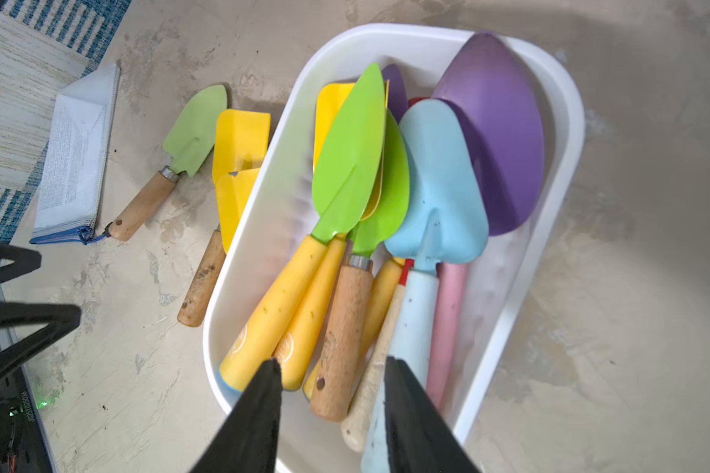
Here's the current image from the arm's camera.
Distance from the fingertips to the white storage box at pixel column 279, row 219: 14.5 cm.
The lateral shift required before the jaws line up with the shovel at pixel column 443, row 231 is 6.5 cm right.
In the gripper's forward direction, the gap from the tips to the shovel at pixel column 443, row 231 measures 9.4 cm.
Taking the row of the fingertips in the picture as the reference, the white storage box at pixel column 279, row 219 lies above it.
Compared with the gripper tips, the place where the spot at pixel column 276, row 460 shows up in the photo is lower.
